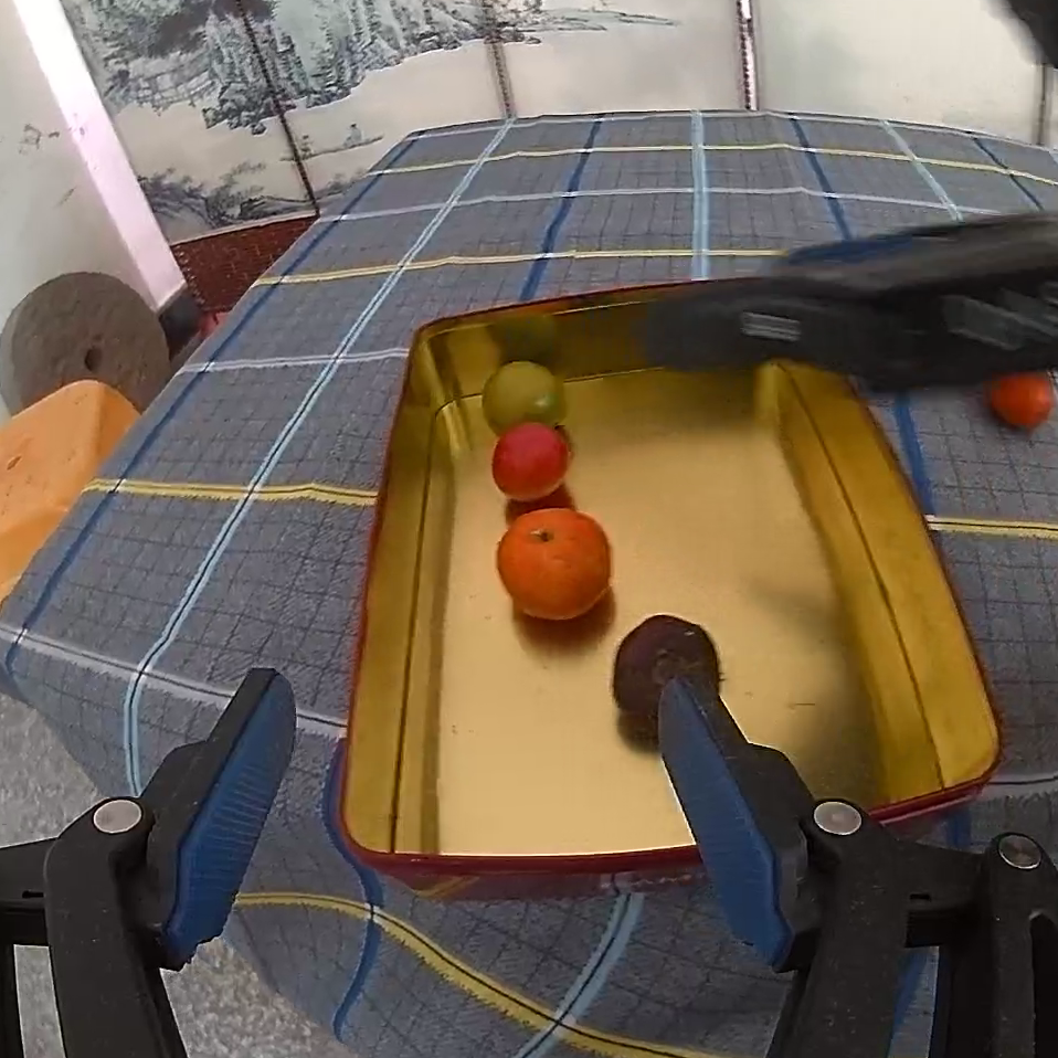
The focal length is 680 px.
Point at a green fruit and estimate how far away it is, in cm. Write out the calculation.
Pixel: (522, 389)
Endpoints: (482, 400), (563, 389)
Span in the image = √((563 − 482)² + (400 − 389)²) = 82 px
Real span ≈ 3.6 cm
Depth = focal length × real span / span in the image = 680 × 3.6 / 82 = 29.9 cm
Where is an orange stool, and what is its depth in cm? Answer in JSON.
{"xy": [25, 474], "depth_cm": 72.4}
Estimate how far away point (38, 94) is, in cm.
119.9
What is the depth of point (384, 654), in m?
0.214
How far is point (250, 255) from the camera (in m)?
1.598
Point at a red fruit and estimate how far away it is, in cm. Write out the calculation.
Pixel: (528, 464)
Endpoints: (492, 462), (569, 462)
Span in the image = 569 − 492 = 77 px
Real span ≈ 3.1 cm
Depth = focal length × real span / span in the image = 680 × 3.1 / 77 = 27.4 cm
